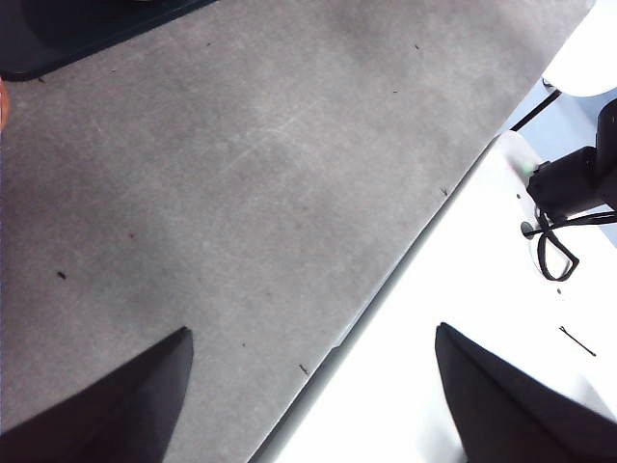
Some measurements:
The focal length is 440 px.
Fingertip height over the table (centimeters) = 16.7
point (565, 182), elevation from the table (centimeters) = 4.2
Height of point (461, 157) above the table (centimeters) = 0.0
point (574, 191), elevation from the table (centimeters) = 4.8
